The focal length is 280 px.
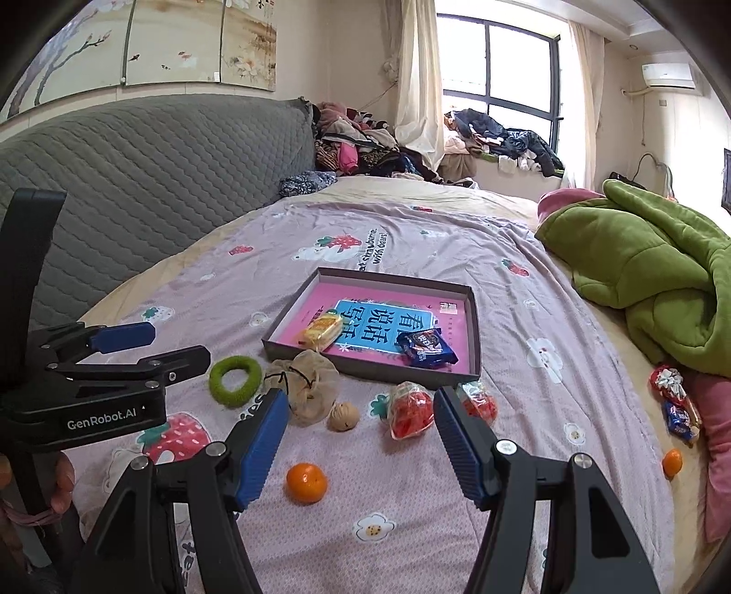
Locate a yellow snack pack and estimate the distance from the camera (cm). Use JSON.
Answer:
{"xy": [323, 330], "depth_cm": 38.1}

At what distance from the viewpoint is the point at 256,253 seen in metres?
0.659

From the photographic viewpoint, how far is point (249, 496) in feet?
0.216

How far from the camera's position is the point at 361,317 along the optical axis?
464 mm

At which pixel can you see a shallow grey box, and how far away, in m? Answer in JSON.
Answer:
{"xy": [475, 338], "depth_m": 0.392}

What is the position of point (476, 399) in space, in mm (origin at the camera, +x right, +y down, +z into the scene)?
(119, 83, 269)

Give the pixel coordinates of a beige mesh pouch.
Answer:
(311,384)

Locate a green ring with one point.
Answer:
[236, 374]

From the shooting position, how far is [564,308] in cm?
46.5

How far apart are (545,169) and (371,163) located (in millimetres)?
1821

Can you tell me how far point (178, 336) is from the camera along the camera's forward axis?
408 mm

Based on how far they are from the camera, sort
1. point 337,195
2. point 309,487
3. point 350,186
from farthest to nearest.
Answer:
point 350,186
point 337,195
point 309,487

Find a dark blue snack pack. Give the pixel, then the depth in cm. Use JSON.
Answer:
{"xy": [427, 347], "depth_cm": 36.8}

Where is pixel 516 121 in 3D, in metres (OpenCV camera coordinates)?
(1.793, -2.329, 2.303)

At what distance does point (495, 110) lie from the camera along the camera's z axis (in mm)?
2311

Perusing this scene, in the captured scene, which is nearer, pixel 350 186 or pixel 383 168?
pixel 350 186

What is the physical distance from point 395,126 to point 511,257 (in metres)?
2.109

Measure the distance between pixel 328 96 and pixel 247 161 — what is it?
1803mm

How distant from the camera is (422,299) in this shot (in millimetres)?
503

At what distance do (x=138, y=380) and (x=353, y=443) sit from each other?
0.738 feet

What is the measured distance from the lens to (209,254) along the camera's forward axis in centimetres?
66.7

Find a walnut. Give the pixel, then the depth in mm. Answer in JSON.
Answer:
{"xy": [344, 415], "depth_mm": 279}

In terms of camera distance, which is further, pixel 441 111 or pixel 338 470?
pixel 441 111
